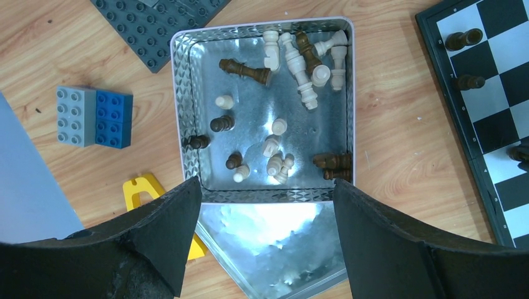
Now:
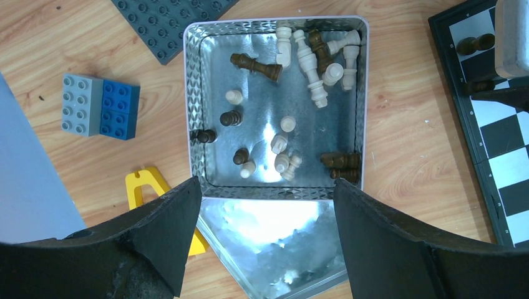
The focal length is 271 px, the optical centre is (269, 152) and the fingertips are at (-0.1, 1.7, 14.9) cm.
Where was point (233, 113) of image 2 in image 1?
[224, 118]
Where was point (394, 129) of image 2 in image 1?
[387, 128]
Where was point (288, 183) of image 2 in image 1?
[282, 185]
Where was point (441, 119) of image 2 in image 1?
[433, 115]
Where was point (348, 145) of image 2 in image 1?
[341, 145]
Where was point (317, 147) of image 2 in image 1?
[309, 149]
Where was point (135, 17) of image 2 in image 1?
[123, 27]
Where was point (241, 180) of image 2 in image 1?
[236, 184]
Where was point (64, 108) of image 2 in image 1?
[59, 120]
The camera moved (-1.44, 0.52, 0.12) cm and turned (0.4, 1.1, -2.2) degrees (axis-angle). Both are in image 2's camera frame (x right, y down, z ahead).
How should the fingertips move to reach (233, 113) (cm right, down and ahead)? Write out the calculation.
In image 1: (224, 118)
Lens distortion: small
Without the rotation = (224, 118) rotated by (-0.4, -1.1, 2.2) degrees = (220, 118)
Disparity in x = 220 - 233 = -13 px
Pixels from centre = 220 - 269 = -49 px
Depth = (focal length * move right - pixels from centre * move ahead) / disparity = (271 * (-1.44) - (-49) * 0.12) / (-13) = (-390.24 - (-5.88)) / (-13) = -384.36 / (-13) = 29.6 cm
Right of the camera = (x - centre x) * depth / focal length = (233 - 269) * 29.6 / 271 = -3.9 cm
Down from the camera = (y - centre y) * depth / focal length = (113 - 152) * 29.6 / 271 = -4.3 cm
From the fingertips = (right, down, depth) - fingertips = (-3.9, -4.3, 29.6) - (-0.1, 1.7, 14.9) = (-3.8, -6.0, 14.7) cm
Between the fingers? no
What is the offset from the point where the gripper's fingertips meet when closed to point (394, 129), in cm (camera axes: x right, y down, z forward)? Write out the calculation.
In image 1: (387, 128)
Lens distortion: small, but the parallax is too slight for a reliable depth
Depth by eye ≈ 30.3 cm
Right of the camera = (x - centre x) * depth / focal length = (394 - 269) * 30.3 / 271 = 14.0 cm
Down from the camera = (y - centre y) * depth / focal length = (129 - 152) * 30.3 / 271 = -2.6 cm
From the fingertips = (right, down, depth) - fingertips = (14.0, -2.6, 30.3) - (-0.1, 1.7, 14.9) = (14.1, -4.3, 15.4) cm
Between the fingers? no
